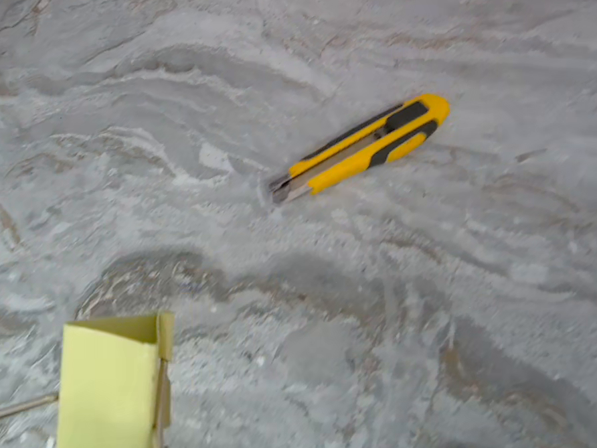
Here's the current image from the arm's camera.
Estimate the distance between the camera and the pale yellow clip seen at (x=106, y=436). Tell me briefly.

Depth: 9.7 centimeters.

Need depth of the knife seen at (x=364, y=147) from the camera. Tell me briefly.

Looks like 38.9 centimeters.

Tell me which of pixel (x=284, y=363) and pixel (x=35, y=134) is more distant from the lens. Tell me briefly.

My answer is pixel (x=35, y=134).

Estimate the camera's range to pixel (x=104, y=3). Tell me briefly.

Maybe 46.7 centimeters.

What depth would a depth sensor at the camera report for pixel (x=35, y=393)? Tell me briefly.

Close to 28.2 centimeters.

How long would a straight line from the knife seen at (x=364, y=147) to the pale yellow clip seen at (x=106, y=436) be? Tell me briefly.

The distance is about 32.3 centimeters.

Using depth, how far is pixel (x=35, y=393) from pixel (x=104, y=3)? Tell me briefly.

It's about 39.3 centimeters.

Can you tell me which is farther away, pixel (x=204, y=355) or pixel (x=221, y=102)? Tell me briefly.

Pixel (x=221, y=102) is the more distant one.

